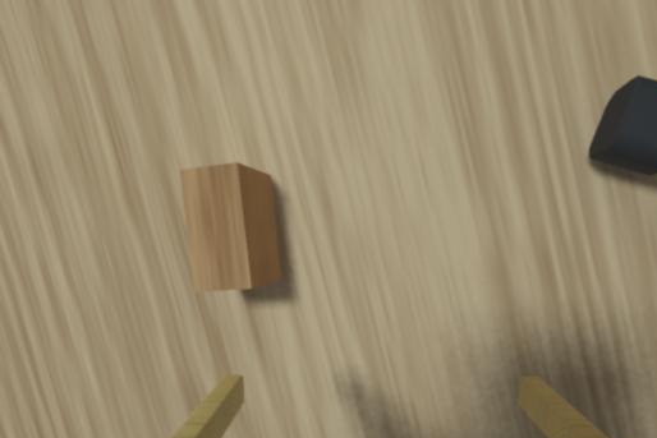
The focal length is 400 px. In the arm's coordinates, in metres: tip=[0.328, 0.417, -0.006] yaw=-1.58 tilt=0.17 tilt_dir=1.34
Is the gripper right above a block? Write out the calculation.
Block: at (230, 227)
Spot straight below the gripper: (397, 330)
Offset right in the picture ≈ -0.068 m
Offset up in the picture ≈ 0.049 m
Picture right, in the arm's axes = (cos(yaw), sin(yaw)) = (cos(-1.58), sin(-1.58)) = (-0.009, -1.000)
Picture up, in the arm's axes = (-sin(yaw), cos(yaw)) = (1.000, -0.009)
Move = offset right * picture right + offset up * picture up = -0.068 * (-0.009, -1.000) + 0.049 * (1.000, -0.009) = (0.050, 0.068) m
Goal = tip + move = (0.328, 0.417) + (0.050, 0.068) = (0.378, 0.485) m
Length of the move = sqrt(0.050^2 + 0.068^2) = 0.084 m
Lined up (within 0.02 m)? 0.084 >= 0.02, so no
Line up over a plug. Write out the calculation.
Plug: at (652, 127)
Spot straight below the gripper: (397, 330)
Offset right in the picture ≈ 0.094 m
Offset up in the picture ≈ 0.087 m
Picture right, in the arm's axes = (cos(yaw), sin(yaw)) = (cos(-1.58), sin(-1.58)) = (-0.009, -1.000)
Picture up, in the arm's axes = (-sin(yaw), cos(yaw)) = (1.000, -0.009)
Move = offset right * picture right + offset up * picture up = 0.094 * (-0.009, -1.000) + 0.087 * (1.000, -0.009) = (0.086, -0.095) m
Goal = tip + move = (0.328, 0.417) + (0.086, -0.095) = (0.414, 0.322) m
Length of the move = sqrt(0.086^2 + (-0.095)^2) = 0.128 m
Lined up to begin with (within 0.02 m)? 0.128 >= 0.02, so no
